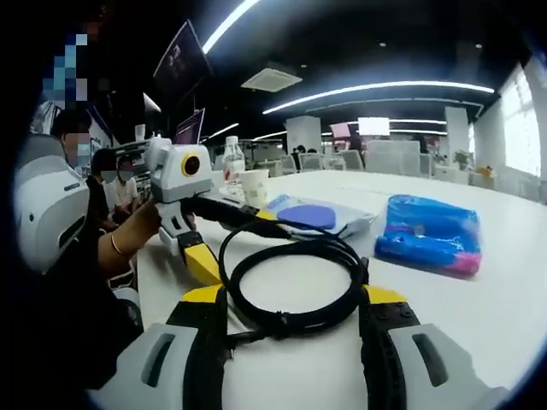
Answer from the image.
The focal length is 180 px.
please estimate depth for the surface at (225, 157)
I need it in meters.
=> It's 0.432 meters away.
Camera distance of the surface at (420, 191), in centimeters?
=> The camera is 48.7 centimeters from the surface at (420, 191).
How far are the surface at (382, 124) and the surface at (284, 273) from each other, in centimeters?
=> Around 365.3 centimeters.
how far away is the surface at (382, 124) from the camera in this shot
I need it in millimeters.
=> 2877 millimeters, roughly.
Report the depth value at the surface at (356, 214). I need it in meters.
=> 0.276 meters.
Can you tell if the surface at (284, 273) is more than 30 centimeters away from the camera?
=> no
